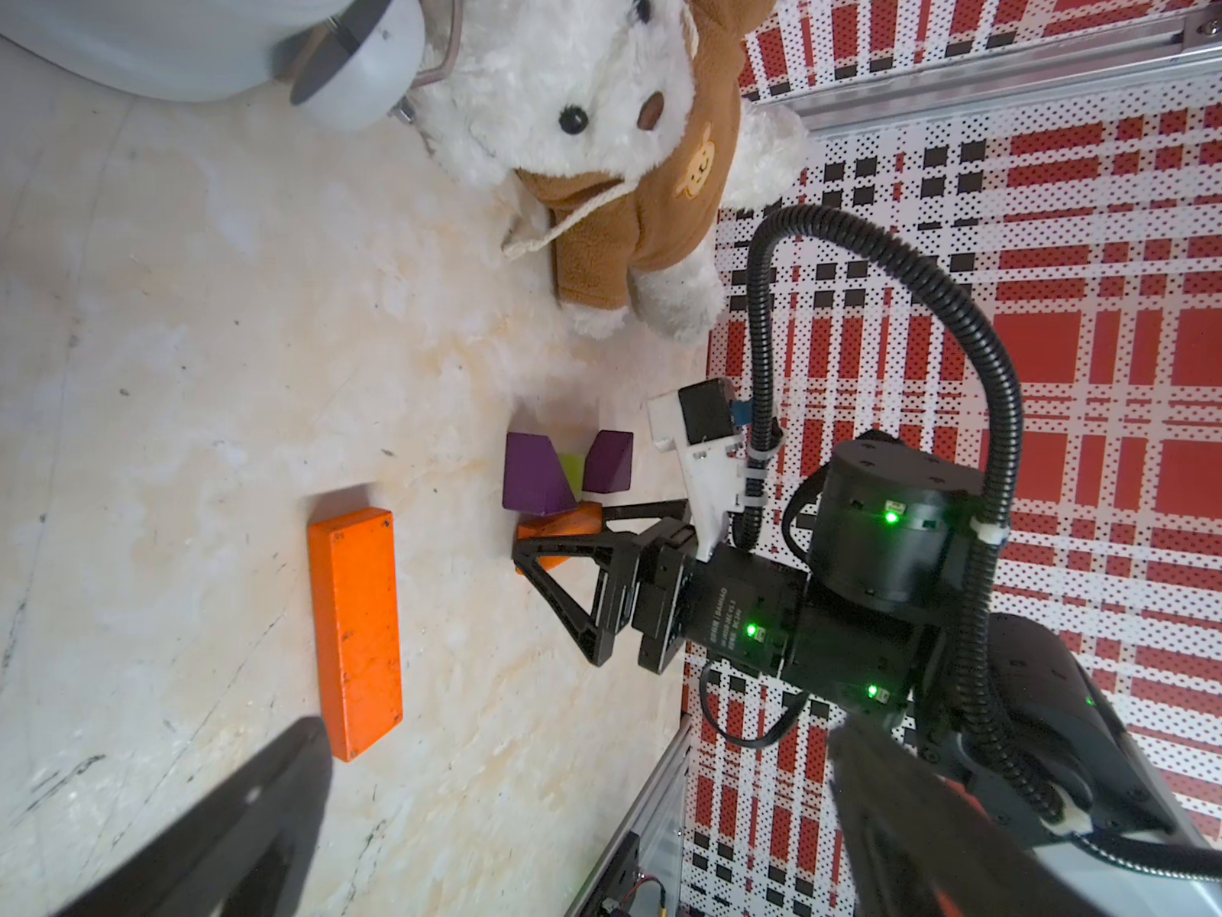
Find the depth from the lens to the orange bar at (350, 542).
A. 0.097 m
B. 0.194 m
B. 0.194 m
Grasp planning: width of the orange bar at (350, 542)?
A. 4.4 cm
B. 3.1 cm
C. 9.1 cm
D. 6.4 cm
B. 3.1 cm
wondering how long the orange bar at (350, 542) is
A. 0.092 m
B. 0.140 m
A. 0.092 m
